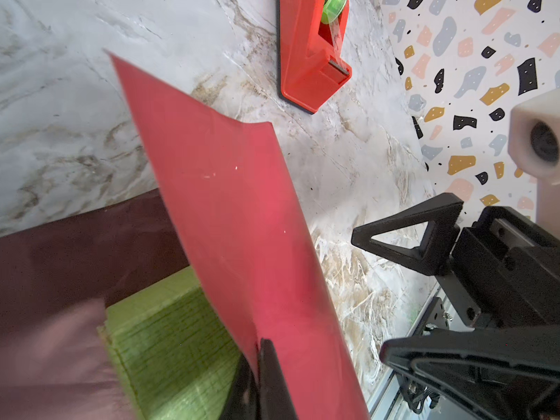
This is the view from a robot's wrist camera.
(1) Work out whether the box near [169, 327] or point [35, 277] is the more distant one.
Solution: Point [35, 277]
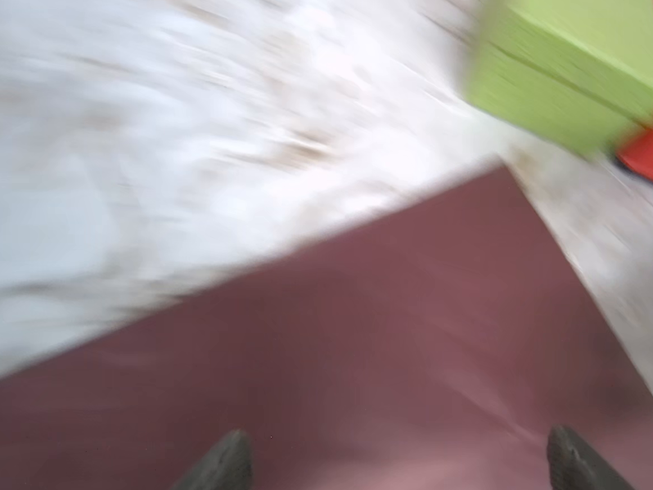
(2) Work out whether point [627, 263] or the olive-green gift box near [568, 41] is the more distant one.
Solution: Point [627, 263]
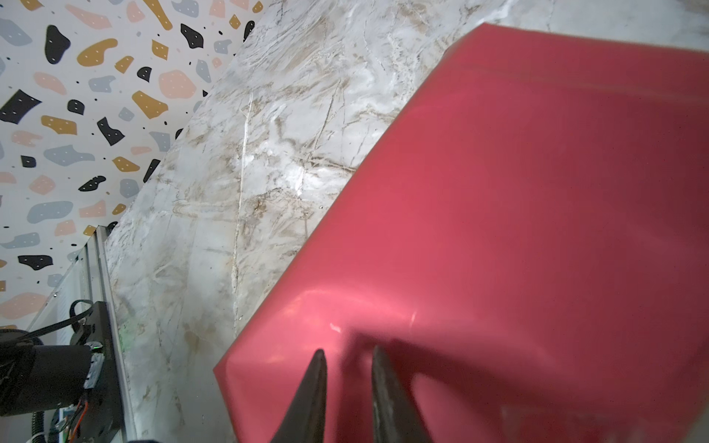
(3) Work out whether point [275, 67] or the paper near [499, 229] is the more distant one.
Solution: Point [275, 67]
